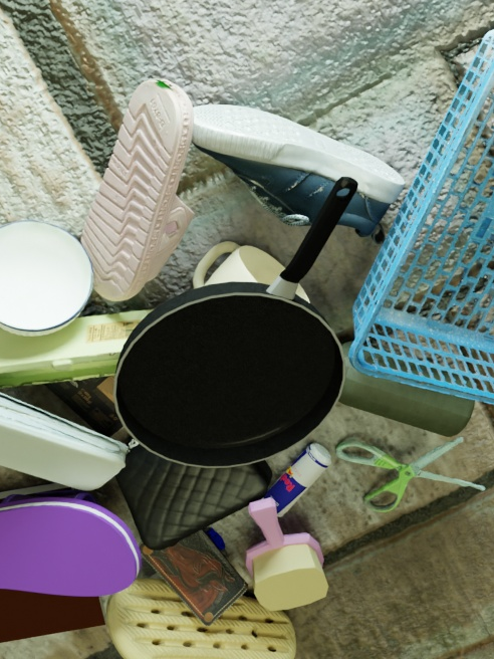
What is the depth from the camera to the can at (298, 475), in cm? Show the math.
Opposite edges: (329, 451), (276, 510)
True span across the line of sight ~ 9.1 cm
Span in the image = sqrt((329 - 276)**2 + (510 - 451)**2) = 79 px
Focal length ~ 920 px
Depth = focal length * true span / span in the image = 920 * 9.1 / 79 = 106.0 cm
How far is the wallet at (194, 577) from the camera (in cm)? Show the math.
Opposite edges: (143, 547), (211, 624)
True span across the line of sight ~ 12.0 cm
Span in the image = sqrt((211 - 143)**2 + (624 - 547)**2) = 103 px
Depth = focal length * true span / span in the image = 920 * 12.0 / 103 = 107.2 cm
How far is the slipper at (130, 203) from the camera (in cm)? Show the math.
Opposite edges: (182, 89), (105, 300)
True span across the line of sight ~ 21.5 cm
Span in the image = sqrt((182 - 105)**2 + (300 - 89)**2) = 225 px
Depth = focal length * true span / span in the image = 920 * 21.5 / 225 = 87.9 cm
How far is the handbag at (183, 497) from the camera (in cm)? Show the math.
Opposite edges: (116, 482), (271, 482)
True span across the line of sight ~ 17.5 cm
Span in the image = 271 - 116 = 155 px
Depth = focal length * true span / span in the image = 920 * 17.5 / 155 = 103.9 cm
